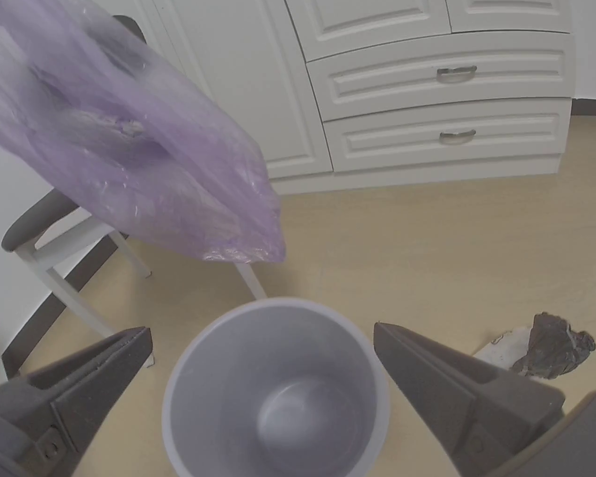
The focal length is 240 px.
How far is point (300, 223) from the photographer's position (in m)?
0.79

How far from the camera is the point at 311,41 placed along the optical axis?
1.727 ft

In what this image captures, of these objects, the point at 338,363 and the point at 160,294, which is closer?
the point at 338,363

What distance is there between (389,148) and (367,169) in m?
0.10

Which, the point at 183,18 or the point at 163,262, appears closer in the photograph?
the point at 183,18

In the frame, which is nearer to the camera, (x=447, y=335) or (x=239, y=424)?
(x=239, y=424)

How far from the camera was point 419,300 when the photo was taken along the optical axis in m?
0.49

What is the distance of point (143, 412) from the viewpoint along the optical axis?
1.363ft

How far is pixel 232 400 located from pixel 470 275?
530 millimetres

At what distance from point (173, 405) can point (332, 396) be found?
0.893 feet

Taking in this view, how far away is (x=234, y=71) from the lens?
62.1cm

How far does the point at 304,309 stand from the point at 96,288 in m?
0.99

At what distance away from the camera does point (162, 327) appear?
1.951 feet

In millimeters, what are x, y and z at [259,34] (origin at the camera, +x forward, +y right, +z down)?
(531, -89, -565)

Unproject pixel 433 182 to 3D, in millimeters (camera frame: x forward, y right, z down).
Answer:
(760, 461, -176)

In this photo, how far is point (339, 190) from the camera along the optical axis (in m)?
0.88

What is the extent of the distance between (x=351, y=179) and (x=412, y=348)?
2.654ft

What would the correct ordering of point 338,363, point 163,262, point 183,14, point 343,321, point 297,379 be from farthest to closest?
point 163,262
point 183,14
point 297,379
point 338,363
point 343,321

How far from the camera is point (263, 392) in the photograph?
391 millimetres

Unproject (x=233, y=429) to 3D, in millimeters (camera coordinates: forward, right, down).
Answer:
(307, -84, 289)

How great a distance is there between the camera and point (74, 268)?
78.4cm

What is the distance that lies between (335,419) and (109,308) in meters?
0.79

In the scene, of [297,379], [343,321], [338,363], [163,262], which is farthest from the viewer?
[163,262]
